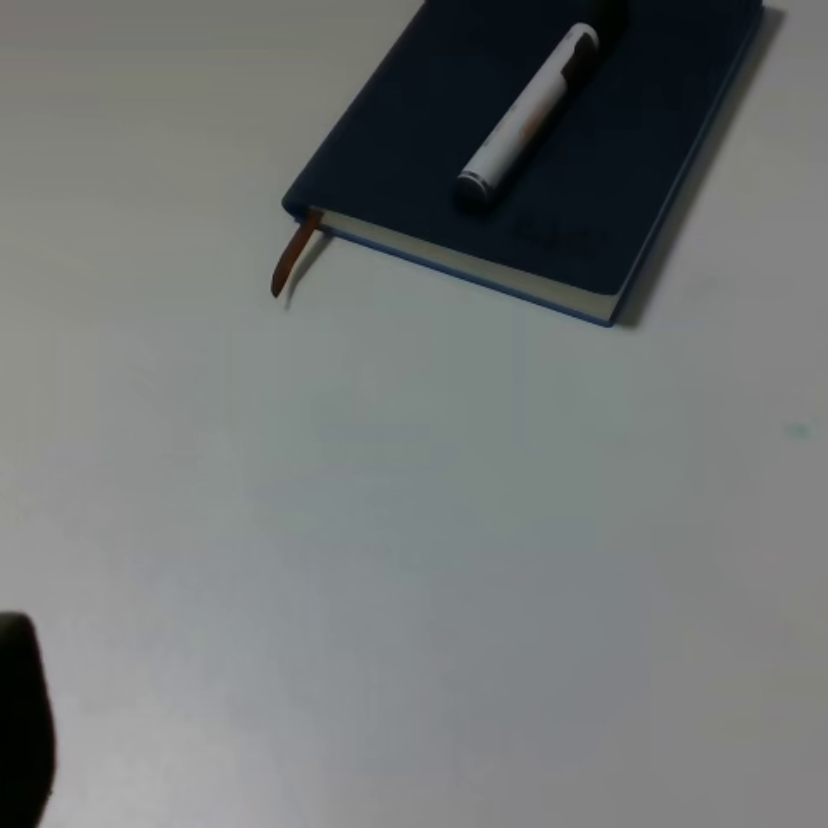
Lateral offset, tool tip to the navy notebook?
Right: 0.049 m.

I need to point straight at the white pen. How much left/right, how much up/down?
Right: 0.057 m; up: 0.041 m.

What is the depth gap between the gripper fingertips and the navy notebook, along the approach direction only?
Around 0.311 m.

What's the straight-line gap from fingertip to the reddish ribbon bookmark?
Around 0.344 m.

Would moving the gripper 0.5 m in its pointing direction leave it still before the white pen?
No.

